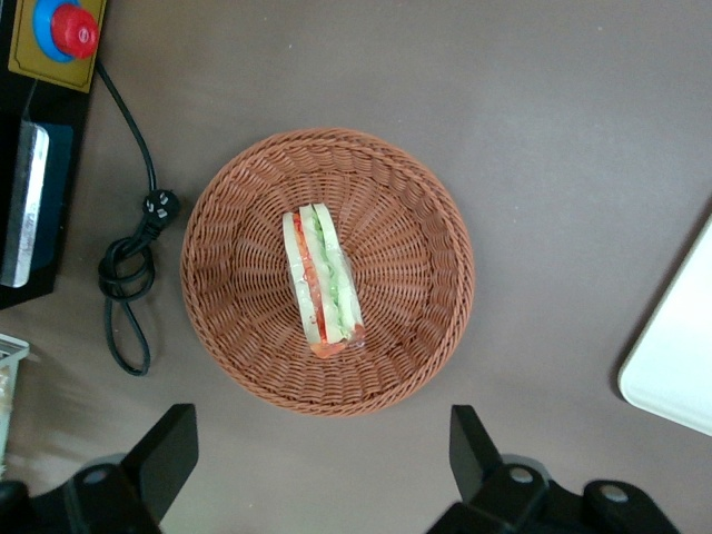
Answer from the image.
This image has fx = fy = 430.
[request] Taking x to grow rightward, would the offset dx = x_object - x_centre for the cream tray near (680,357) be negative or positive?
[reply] positive
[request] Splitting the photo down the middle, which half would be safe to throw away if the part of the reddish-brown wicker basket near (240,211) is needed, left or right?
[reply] right
